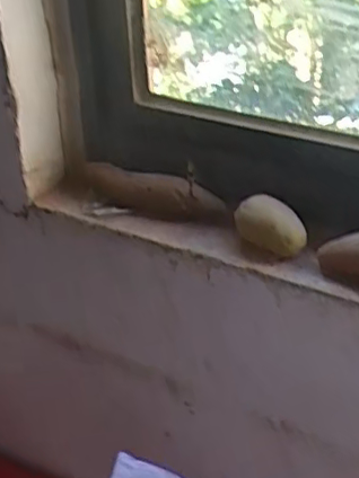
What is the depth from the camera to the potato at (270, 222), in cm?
60.9
